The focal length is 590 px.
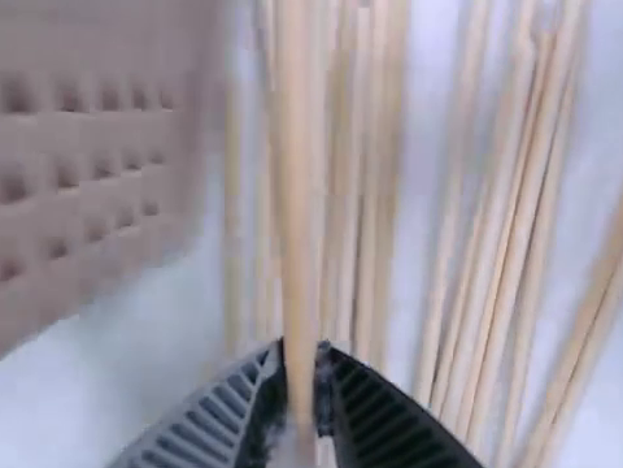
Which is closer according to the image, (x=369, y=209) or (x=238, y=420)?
(x=238, y=420)

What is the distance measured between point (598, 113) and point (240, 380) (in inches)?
5.01

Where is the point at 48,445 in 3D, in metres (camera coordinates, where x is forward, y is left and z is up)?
(0.231, 0.103, -0.083)

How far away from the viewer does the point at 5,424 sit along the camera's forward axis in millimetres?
231

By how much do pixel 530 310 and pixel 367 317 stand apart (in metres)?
0.052

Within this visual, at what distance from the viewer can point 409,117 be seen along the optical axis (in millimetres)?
176

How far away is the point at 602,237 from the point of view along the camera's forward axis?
180mm

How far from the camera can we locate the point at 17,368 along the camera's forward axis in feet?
0.730

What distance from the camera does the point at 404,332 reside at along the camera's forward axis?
0.196m

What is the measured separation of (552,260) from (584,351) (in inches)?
1.34

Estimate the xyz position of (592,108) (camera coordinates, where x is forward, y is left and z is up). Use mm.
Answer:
(170, -80, 36)

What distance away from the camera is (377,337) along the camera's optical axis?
19.8cm

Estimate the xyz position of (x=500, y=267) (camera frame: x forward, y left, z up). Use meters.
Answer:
(0.187, -0.060, -0.011)

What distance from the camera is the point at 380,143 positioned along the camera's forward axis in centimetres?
17.9

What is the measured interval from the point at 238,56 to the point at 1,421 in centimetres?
16.9

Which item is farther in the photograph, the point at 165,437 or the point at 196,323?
the point at 196,323

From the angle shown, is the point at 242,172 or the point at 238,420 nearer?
the point at 238,420

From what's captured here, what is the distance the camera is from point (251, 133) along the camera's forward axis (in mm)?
184

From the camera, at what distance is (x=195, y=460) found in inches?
3.76

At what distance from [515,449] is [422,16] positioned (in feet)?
0.478

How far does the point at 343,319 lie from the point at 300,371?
2.62 inches
